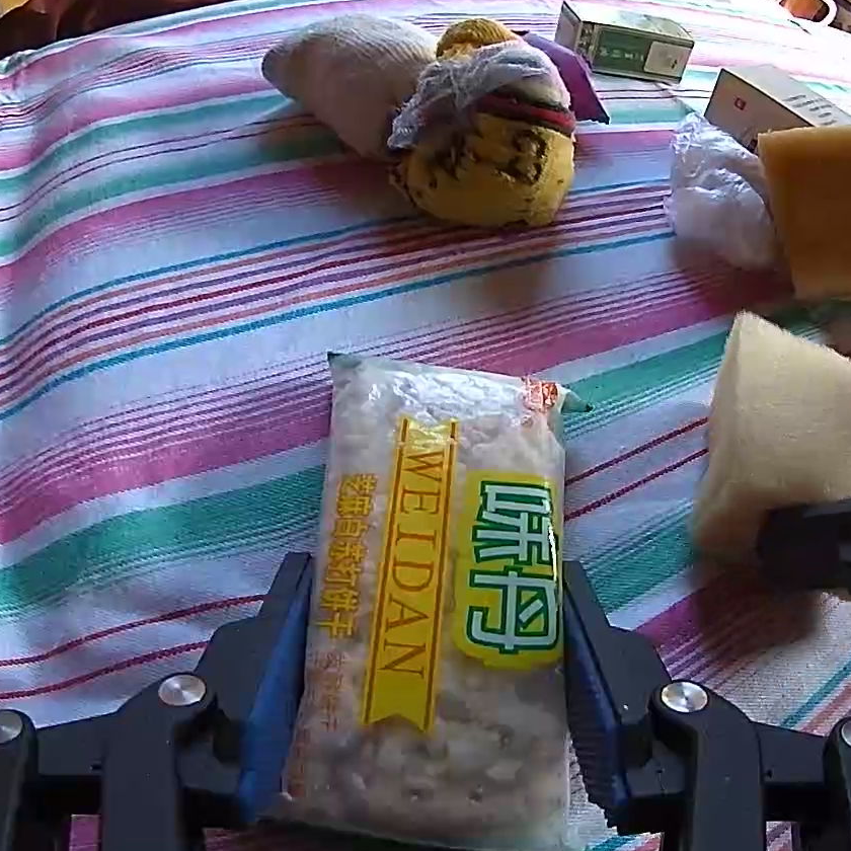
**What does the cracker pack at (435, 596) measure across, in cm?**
About 4.3 cm across.

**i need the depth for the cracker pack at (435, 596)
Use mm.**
103 mm or so.

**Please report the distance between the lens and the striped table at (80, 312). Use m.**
I'd estimate 0.163 m.

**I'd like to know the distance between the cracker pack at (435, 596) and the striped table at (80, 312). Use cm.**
I'd say 13.5 cm.

